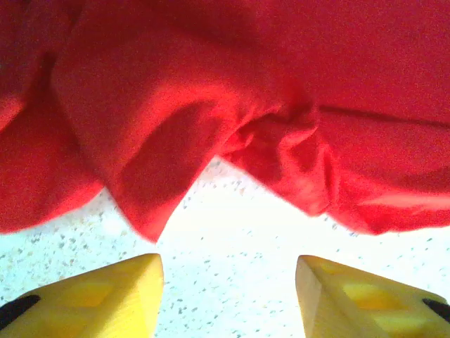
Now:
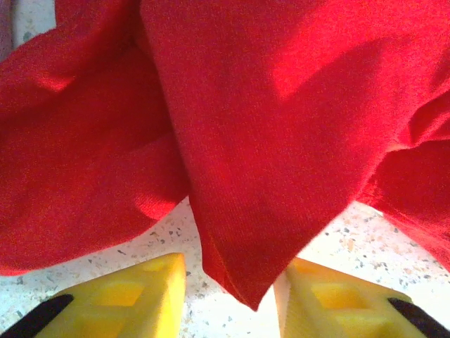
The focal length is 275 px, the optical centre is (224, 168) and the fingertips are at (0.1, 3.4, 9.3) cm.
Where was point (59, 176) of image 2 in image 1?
[24, 170]
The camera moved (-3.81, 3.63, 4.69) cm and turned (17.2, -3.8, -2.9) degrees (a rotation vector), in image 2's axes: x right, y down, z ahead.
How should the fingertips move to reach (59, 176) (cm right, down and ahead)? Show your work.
Same point in image 1: (24, 170)
Lens distortion: small
With the camera's turn undone = (24, 170) rotated by (-17.2, 3.8, 2.9) degrees = (41, 243)
Parallax in y = 243 - 176 = 67 px
Pixels from centre = 243 - 168 = 75 px
Depth = (focal length · move down - pixels from centre · move ahead) / parallax = (275 · 3.63 - 75 · 4.69) / 67 = (998.25 - 351.75) / 67 = 646.5 / 67 = 9.6 cm
Right of the camera = (x - centre x) · depth / focal length = (59 - 224) · 9.6 / 275 = -5.8 cm
Down from the camera = (y - centre y) · depth / focal length = (176 - 168) · 9.6 / 275 = 0.3 cm
Offset = (right, down, depth) - fingertips = (-5.8, 0.3, 9.6) - (0.1, 3.4, 9.3) = (-5.9, -3.1, 0.3) cm
Between the fingers? no
